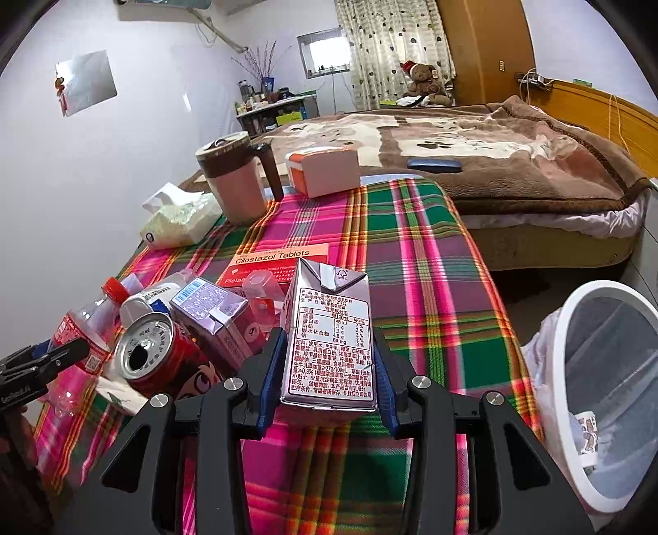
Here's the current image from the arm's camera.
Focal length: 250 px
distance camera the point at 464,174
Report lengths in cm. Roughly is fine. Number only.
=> 49
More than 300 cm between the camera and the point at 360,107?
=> no
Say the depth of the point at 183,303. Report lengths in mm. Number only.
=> 176
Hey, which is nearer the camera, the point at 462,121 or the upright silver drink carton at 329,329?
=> upright silver drink carton at 329,329
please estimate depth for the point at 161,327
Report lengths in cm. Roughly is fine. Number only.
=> 12
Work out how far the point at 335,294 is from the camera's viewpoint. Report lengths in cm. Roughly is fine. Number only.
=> 11
